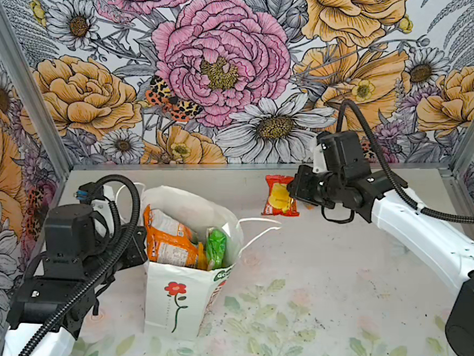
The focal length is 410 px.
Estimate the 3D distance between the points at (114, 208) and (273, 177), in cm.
42.1
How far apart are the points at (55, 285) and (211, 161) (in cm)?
80.6
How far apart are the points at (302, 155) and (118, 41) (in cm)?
60.0
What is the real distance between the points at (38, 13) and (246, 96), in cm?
50.8
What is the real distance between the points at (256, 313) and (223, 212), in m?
0.272
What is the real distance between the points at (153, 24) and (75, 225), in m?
0.597
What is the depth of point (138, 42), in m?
0.967
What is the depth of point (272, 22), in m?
0.940
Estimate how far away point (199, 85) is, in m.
1.059
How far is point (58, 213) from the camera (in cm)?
54.1
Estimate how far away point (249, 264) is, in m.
1.021
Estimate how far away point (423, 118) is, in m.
1.154
